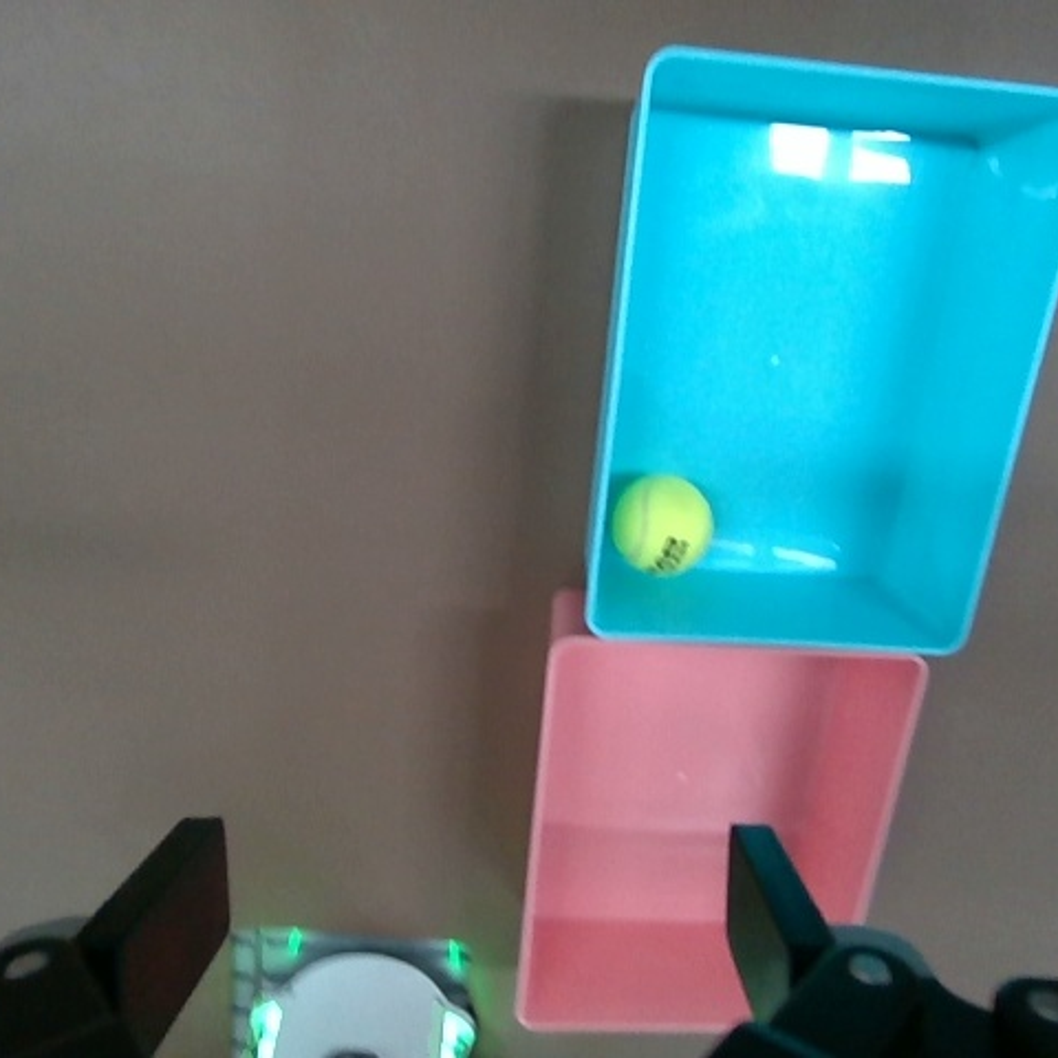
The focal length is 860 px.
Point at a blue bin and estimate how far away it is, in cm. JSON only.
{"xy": [845, 353], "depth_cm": 56.4}
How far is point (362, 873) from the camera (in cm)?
68.9
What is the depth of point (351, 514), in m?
0.586
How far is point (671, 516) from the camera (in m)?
0.544
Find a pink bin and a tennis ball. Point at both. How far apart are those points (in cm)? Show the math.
Pink bin: at (580, 772), depth ≈ 66.0 cm
Tennis ball: at (662, 527), depth ≈ 54.2 cm
Gap across the image ≈ 19.4 cm
Depth gap = 66.0 - 54.2 = 11.8 cm
Total distance = √(gap across the image² + depth gap²) = √(19.4² + 11.8²) = 22.7 cm
